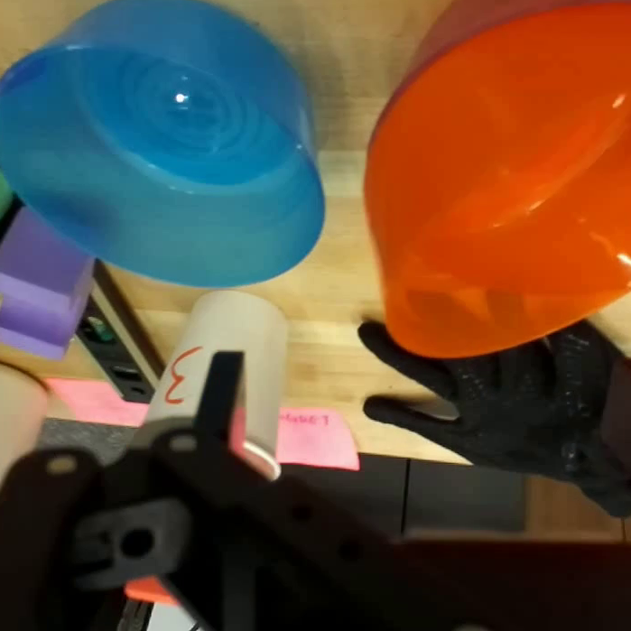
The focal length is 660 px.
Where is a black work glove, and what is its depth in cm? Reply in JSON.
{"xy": [525, 393], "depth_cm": 35.5}
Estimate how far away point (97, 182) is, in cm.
29.2
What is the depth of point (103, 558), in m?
0.107
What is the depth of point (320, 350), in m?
0.413
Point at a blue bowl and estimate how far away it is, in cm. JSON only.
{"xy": [152, 122], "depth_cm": 27.1}
